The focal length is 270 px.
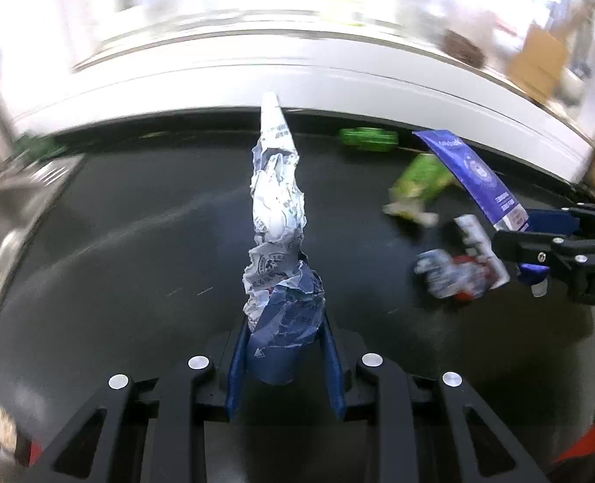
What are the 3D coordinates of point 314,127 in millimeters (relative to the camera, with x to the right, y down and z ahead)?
(29, -190, 417)

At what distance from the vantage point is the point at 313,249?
0.956ft

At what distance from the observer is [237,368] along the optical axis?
8.7 cm

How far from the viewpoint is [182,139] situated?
388mm

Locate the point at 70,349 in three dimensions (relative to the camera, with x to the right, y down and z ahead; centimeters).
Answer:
(-23.4, 11.2, 18.5)

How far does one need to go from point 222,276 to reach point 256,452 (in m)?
0.17

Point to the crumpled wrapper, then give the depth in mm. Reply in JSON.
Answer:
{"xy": [279, 224], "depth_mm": 101}

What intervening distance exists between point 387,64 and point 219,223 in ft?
1.19

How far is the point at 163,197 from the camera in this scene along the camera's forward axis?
306 mm

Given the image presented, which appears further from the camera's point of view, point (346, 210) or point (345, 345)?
point (346, 210)

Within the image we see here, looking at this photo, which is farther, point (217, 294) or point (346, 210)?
point (346, 210)

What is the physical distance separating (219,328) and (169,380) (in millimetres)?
164

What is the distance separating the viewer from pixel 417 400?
6.7cm

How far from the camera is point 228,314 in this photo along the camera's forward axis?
23.5 cm

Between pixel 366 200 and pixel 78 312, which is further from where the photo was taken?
pixel 366 200

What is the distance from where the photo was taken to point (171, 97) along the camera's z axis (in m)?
0.40

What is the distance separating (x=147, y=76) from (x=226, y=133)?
202 millimetres

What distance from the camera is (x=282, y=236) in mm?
101

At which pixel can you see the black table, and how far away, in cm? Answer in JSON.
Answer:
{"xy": [142, 242], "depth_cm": 26.6}
